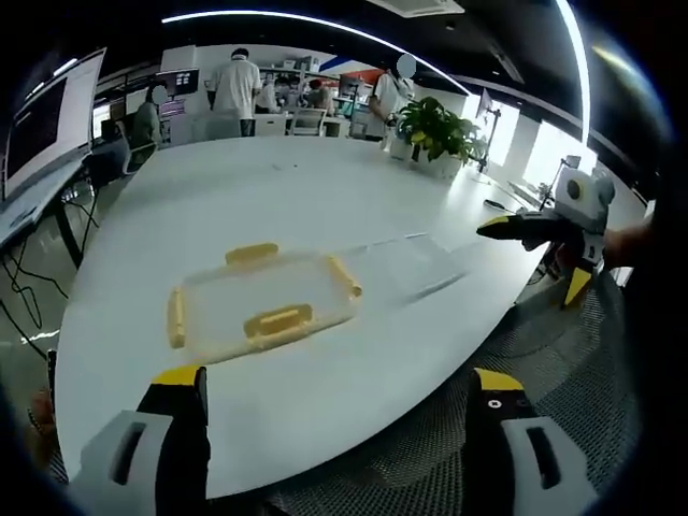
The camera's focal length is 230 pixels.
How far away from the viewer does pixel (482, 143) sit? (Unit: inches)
27.3 in
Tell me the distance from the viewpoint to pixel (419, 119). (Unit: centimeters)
72.6 cm
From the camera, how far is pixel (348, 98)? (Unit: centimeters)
355.0 cm
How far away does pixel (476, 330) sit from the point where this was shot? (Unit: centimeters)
24.1 cm
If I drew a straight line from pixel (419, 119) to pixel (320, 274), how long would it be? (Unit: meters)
0.814 m
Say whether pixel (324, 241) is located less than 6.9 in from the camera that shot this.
nope
